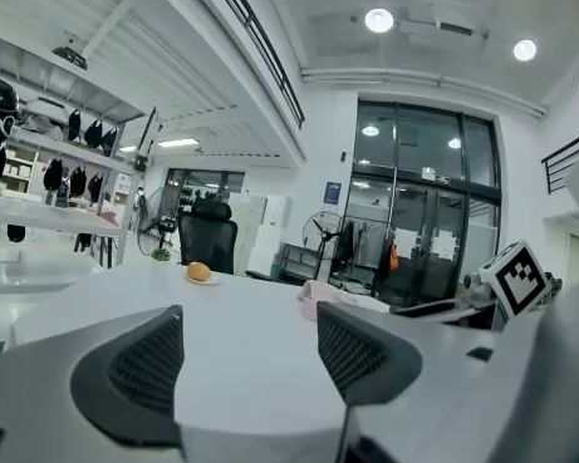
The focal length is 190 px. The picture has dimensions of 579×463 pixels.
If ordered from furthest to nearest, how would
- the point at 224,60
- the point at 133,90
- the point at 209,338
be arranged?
the point at 133,90
the point at 224,60
the point at 209,338

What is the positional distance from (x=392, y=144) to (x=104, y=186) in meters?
4.989

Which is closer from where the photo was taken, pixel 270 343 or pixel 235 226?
pixel 270 343

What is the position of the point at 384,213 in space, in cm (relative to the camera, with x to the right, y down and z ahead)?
(196.2, -33.5, 379.7)

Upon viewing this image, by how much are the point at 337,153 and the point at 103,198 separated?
4062 mm

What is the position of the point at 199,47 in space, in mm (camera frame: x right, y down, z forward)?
(-683, -1558, 1040)

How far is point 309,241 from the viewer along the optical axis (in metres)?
3.772

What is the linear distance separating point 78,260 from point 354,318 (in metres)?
1.816

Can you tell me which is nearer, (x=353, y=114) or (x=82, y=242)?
(x=82, y=242)

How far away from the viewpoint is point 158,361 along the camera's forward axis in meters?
0.059

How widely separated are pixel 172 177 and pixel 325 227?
14.151ft

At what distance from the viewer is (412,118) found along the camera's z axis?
147.79 inches

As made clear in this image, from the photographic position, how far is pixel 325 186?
12.776ft

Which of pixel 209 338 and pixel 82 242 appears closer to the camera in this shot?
pixel 209 338

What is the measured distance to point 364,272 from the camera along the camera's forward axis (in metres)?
3.808

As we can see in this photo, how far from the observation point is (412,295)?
11.607 ft

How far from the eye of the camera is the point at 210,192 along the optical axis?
4799mm

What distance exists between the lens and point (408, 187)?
3.726 m

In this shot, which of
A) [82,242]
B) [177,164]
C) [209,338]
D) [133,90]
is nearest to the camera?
[209,338]

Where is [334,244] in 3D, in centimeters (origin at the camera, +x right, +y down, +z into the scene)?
(86.4, 24.2, 366.3)

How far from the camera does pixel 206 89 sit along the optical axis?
1.944 meters

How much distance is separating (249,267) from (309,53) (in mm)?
5090

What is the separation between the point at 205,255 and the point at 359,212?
337.3 cm
